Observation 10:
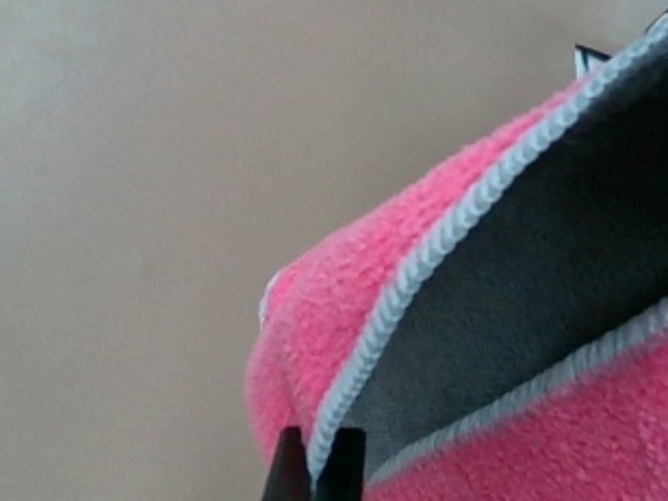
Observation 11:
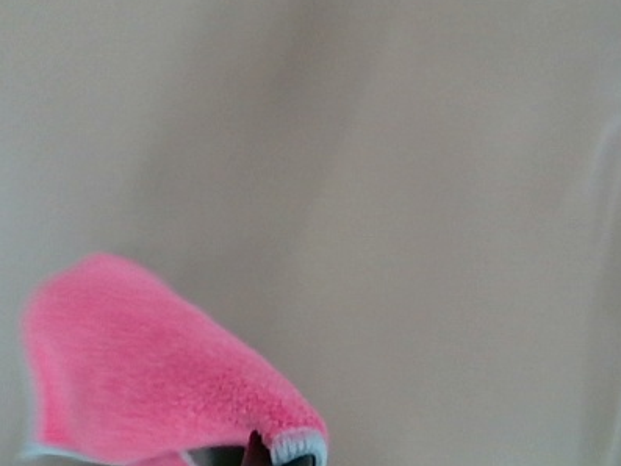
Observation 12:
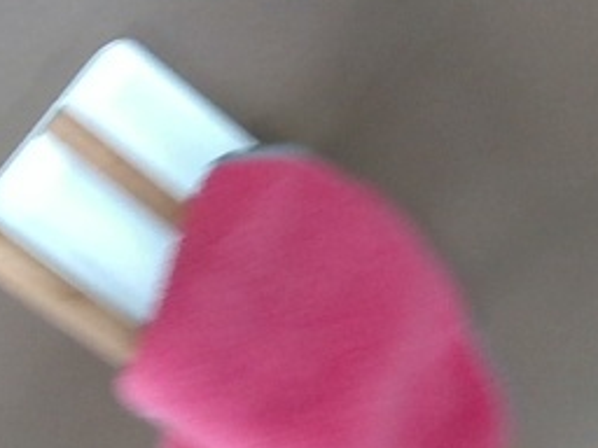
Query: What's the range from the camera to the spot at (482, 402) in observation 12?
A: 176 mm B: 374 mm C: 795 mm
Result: B
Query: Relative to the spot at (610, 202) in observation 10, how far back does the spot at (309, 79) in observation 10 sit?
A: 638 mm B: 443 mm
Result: A
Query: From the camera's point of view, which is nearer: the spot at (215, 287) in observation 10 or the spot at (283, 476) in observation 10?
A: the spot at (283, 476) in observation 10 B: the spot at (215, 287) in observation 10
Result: A
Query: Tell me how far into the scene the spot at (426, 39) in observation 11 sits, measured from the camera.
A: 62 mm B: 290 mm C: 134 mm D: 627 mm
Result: D
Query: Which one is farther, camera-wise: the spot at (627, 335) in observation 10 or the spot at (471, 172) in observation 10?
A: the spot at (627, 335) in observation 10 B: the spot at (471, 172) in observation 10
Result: A
